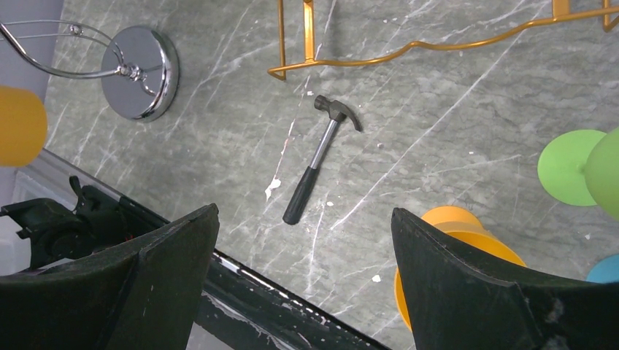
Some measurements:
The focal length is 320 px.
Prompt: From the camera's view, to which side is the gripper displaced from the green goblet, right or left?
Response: Left.

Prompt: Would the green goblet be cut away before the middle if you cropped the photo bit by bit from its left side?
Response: No.

